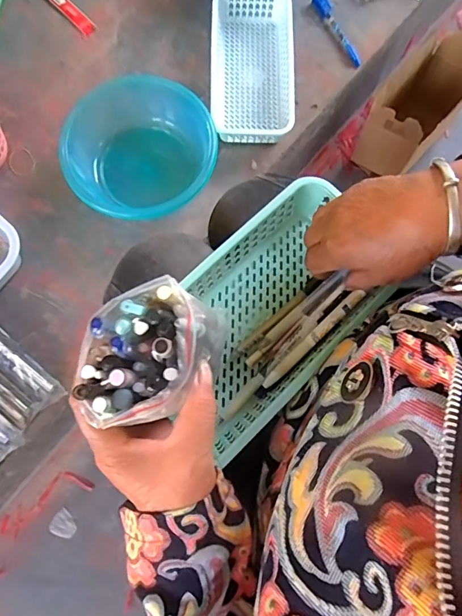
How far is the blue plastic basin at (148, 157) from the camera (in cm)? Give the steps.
Edges: (58, 146), (219, 146)
Actual span across the line of sight ~ 24.5 cm
Span in the image = 219 - 58 = 161 px
Focal length ~ 440 px
Distance = focal length * actual span / span in the image = 440 * 24.5 / 161 = 67.0 cm
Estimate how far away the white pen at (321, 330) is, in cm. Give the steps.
Edges: (266, 384), (360, 290)
Actual span across the line of sight ~ 11.3 cm
Span in the image = sqrt((360 - 266)**2 + (384 - 290)**2) = 133 px
Distance = focal length * actual span / span in the image = 440 * 11.3 / 133 = 37.4 cm
